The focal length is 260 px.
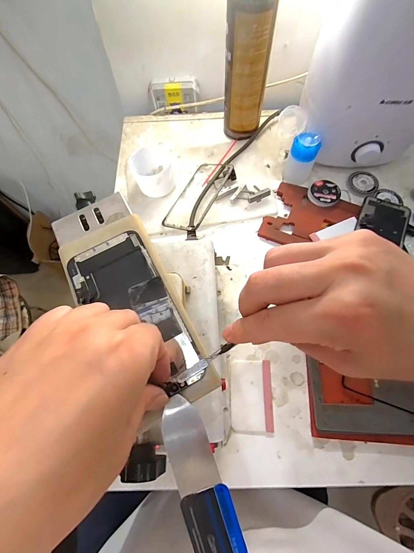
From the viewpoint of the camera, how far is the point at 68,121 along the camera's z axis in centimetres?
74.5

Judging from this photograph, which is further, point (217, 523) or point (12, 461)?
point (217, 523)

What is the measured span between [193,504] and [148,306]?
0.467ft

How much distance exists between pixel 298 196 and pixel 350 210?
0.261 ft

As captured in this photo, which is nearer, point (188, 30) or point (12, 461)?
point (12, 461)

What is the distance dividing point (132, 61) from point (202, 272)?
427 millimetres

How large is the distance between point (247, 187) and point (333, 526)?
43.8cm

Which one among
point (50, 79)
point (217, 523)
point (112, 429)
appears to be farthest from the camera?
point (50, 79)

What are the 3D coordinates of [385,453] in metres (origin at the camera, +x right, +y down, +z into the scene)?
(0.200, 0.198, 0.295)

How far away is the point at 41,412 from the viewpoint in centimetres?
10.0

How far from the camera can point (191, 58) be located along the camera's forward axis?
1.522 ft

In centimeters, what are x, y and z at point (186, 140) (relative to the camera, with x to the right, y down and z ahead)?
(-4.0, -25.9, 50.4)

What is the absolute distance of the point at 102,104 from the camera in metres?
0.694

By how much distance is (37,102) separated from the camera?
27.07 inches

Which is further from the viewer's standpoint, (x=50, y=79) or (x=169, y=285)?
(x=50, y=79)

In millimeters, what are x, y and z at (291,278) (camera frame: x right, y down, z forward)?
(46, 1, 143)

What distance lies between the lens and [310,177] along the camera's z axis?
447 millimetres

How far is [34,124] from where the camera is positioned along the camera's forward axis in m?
0.734

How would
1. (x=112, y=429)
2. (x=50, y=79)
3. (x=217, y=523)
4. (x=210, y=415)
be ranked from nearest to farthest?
(x=112, y=429) < (x=217, y=523) < (x=210, y=415) < (x=50, y=79)

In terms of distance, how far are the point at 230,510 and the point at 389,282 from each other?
0.184 metres

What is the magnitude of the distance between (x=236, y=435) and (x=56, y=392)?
267 millimetres

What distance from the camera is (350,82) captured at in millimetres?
326

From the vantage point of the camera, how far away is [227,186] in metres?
0.437
